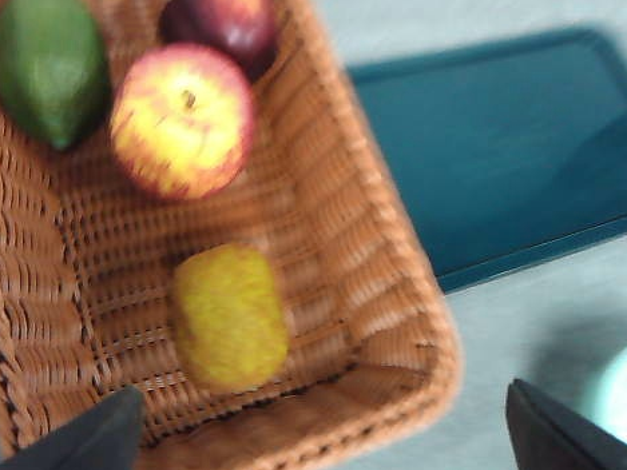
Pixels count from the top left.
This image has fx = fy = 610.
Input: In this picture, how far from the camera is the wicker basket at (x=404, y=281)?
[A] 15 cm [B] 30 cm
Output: [B] 30 cm
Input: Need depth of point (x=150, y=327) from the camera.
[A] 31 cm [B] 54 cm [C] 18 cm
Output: [A] 31 cm
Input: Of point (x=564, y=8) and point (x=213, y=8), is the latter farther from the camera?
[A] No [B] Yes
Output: [A] No
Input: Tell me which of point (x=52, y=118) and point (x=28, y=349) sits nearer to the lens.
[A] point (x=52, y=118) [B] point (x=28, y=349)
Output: [B] point (x=28, y=349)
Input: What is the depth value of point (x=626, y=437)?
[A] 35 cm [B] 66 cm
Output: [A] 35 cm
